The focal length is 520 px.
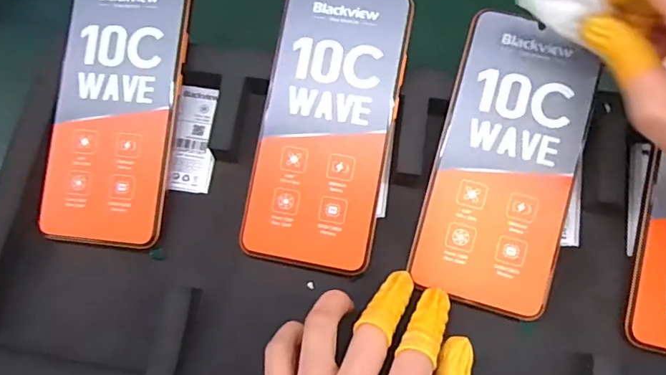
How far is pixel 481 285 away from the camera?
0.972 ft

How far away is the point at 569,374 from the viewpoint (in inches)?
11.59

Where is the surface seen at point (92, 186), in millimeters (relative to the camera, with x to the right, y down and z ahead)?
(-147, 0, 309)

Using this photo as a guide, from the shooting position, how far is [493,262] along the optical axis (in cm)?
29.7

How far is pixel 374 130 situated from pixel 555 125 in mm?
103

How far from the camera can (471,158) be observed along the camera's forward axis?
0.997 feet

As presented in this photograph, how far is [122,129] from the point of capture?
0.31 meters

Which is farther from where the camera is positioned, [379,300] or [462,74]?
[462,74]

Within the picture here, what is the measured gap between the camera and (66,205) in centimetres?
30.7

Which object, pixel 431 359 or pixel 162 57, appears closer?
pixel 431 359

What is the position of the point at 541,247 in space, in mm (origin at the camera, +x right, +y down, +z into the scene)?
(116, 33, 296)

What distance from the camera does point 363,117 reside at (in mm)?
307

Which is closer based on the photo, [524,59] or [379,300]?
[379,300]

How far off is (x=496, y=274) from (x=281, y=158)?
141mm

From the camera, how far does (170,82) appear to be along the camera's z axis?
0.31 m

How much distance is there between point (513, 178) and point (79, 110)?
10.38 inches

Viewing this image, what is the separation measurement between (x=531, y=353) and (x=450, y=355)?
72mm

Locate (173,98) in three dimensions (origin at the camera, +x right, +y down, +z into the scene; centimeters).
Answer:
(-9.8, -5.4, 31.2)

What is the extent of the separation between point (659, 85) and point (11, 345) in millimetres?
362

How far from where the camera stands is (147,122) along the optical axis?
1.007 ft

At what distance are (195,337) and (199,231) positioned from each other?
2.56 inches
